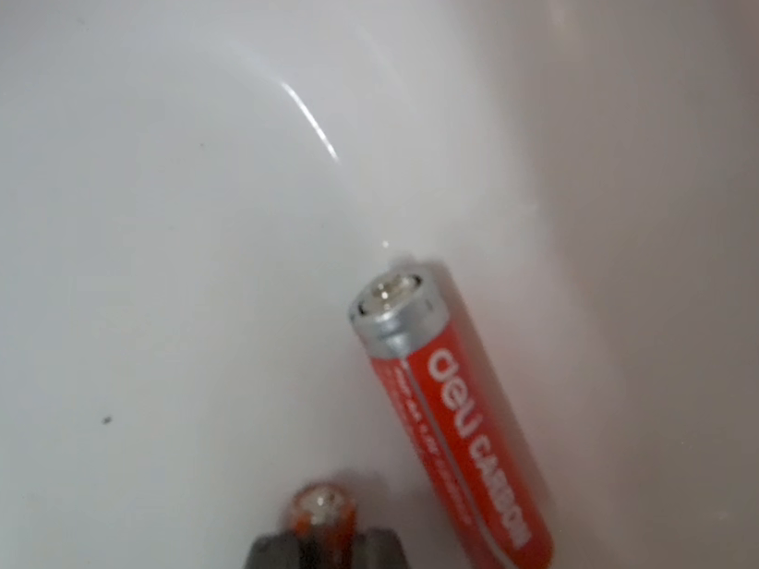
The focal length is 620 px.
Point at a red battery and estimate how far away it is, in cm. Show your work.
Pixel: (402, 321)
Edge pixels: (415, 448), (492, 413)
Size in the image = sqrt((492 - 415)^2 + (448 - 413)^2) = 85 px
Physical size ≈ 1.2 cm
Depth = focal length * physical size / size in the image = 620 * 1.2 / 85 = 8.8 cm
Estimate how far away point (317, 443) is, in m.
0.10
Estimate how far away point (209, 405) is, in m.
0.09
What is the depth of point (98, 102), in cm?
8.6
